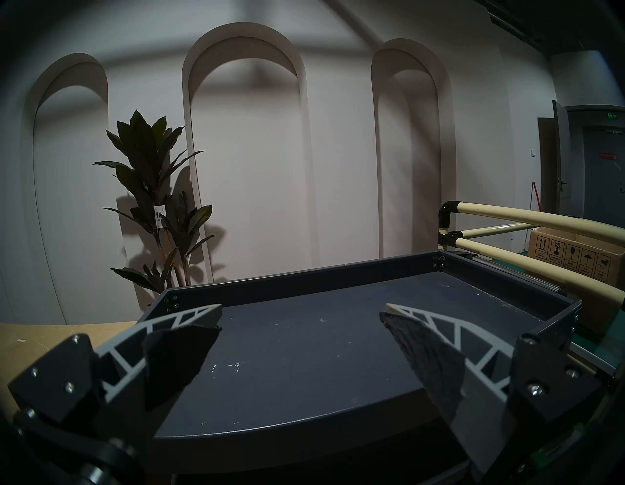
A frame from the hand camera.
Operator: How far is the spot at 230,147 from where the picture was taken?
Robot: about 1.70 m
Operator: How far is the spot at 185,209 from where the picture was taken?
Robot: about 1.45 m
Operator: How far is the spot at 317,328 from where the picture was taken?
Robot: about 0.40 m
